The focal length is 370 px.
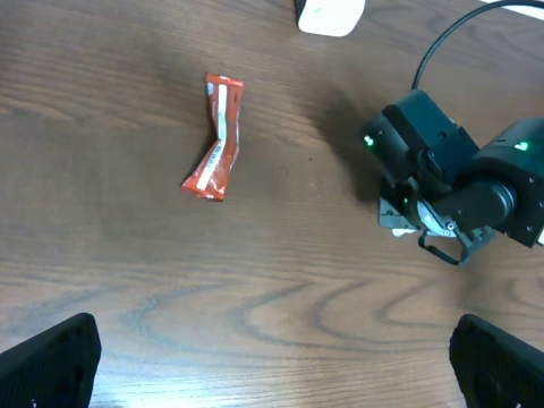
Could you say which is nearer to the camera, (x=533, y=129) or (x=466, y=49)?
(x=533, y=129)

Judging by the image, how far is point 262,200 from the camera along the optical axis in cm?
46.8

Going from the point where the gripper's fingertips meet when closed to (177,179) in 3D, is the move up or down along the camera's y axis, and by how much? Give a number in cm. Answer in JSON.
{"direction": "up", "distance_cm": 6.3}

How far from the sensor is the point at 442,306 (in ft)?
1.693

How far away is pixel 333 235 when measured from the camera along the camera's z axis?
48.8 cm

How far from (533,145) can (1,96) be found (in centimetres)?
50.6

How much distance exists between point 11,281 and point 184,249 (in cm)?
17.0

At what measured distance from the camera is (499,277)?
1.841 ft

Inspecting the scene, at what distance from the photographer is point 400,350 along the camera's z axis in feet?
1.576

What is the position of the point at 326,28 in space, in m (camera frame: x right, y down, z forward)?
(0.082, -0.260, 0.545)

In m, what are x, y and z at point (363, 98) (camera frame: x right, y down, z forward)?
(0.138, -0.160, 0.556)

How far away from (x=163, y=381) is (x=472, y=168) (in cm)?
35.8

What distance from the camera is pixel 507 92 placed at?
2.182ft

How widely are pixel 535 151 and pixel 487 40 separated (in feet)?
1.829

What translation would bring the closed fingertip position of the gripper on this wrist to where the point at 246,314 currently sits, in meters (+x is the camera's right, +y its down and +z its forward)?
(-0.030, 0.095, 0.334)

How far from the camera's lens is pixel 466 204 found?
26.4 centimetres

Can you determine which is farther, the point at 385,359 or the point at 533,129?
the point at 385,359

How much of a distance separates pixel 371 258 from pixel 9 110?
1.528ft

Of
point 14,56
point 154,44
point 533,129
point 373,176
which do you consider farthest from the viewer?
point 373,176

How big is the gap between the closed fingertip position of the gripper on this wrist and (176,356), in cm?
34.4

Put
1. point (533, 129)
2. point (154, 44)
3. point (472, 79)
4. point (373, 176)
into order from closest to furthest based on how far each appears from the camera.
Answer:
point (533, 129)
point (154, 44)
point (373, 176)
point (472, 79)

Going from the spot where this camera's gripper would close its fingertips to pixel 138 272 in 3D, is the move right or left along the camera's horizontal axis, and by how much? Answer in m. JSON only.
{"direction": "left", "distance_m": 0.146}

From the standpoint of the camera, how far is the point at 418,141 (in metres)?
0.293

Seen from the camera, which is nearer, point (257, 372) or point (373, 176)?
point (257, 372)

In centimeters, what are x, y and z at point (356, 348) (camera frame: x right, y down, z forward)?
(10.6, 18.2, 46.2)

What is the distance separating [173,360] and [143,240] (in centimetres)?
13.4

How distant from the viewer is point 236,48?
1.662 feet
